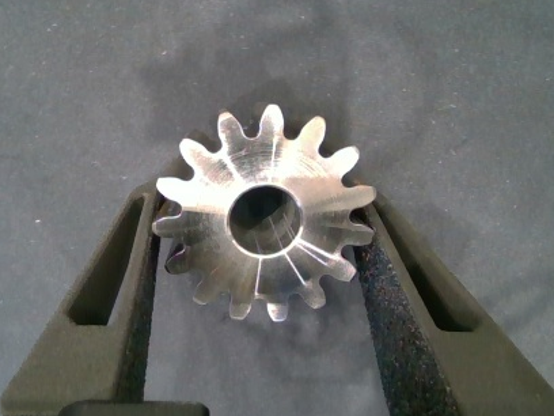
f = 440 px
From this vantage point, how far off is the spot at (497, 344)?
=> 0.080 meters.
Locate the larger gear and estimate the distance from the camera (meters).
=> (261, 227), 0.120 meters
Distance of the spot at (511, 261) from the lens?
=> 0.162 meters.
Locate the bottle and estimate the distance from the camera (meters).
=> The camera can't see the bottle from here.
